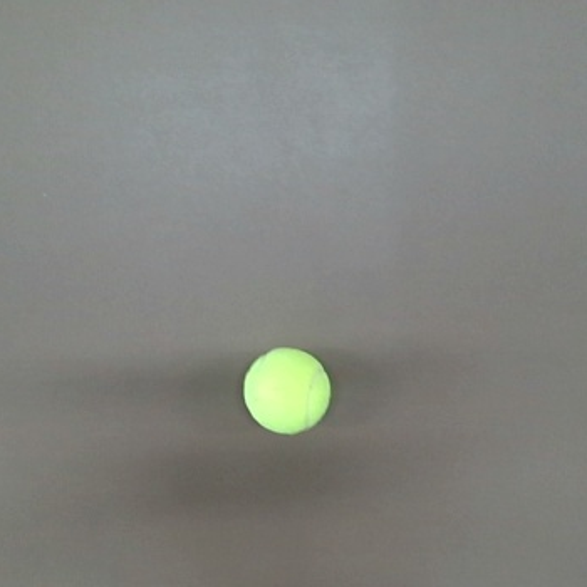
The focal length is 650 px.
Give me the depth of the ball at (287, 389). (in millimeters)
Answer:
Looks like 480 mm.
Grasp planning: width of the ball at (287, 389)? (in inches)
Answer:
My estimate is 2.6 in.
